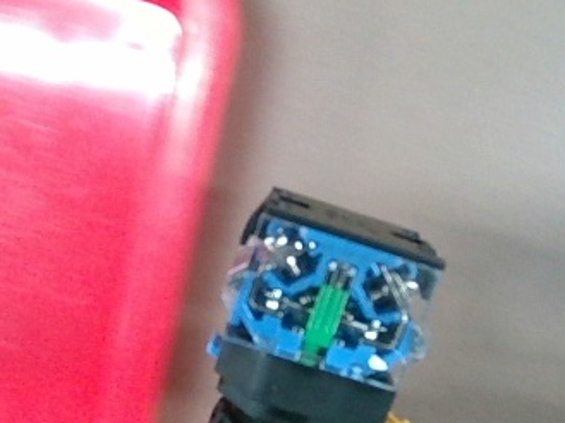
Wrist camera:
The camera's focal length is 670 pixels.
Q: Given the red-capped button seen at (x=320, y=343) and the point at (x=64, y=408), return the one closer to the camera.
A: red-capped button seen at (x=320, y=343)
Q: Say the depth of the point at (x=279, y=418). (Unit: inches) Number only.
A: 4.5
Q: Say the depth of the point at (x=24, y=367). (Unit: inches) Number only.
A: 10.1
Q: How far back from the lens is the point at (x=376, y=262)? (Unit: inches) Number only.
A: 4.6
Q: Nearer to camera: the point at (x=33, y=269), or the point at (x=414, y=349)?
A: point at (x=414, y=349)
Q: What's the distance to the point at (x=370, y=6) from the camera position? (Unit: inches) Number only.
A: 9.2
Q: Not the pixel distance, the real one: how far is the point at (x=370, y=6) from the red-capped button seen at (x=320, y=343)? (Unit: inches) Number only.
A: 6.1
